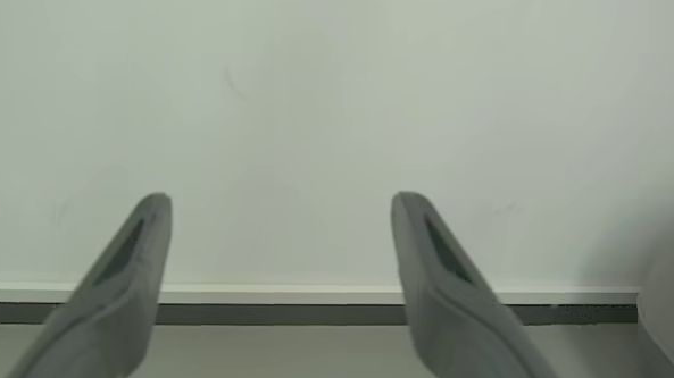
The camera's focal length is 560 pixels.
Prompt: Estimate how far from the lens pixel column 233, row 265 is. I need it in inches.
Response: 28.2

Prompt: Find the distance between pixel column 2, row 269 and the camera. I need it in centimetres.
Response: 63.1

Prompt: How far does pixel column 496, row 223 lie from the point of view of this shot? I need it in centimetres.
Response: 76.5

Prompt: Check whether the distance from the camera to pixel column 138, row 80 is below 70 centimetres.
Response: Yes.

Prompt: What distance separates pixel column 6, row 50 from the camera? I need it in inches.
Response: 20.2

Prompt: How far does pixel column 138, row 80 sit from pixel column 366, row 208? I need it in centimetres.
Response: 31.9

